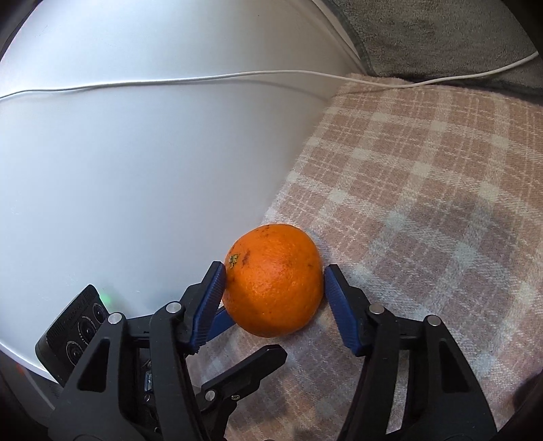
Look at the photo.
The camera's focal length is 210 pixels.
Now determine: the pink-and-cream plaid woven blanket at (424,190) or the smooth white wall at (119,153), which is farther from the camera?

smooth white wall

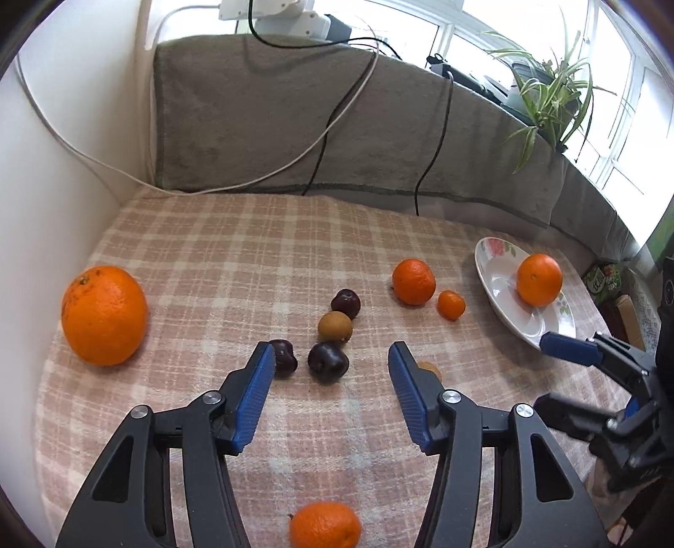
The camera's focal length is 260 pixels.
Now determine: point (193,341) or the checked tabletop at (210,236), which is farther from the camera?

checked tabletop at (210,236)

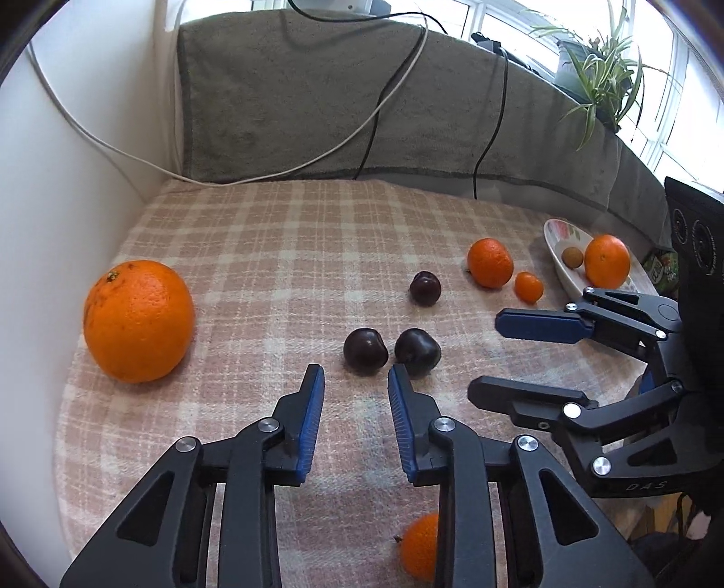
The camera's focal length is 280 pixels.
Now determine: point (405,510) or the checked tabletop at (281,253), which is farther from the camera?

checked tabletop at (281,253)

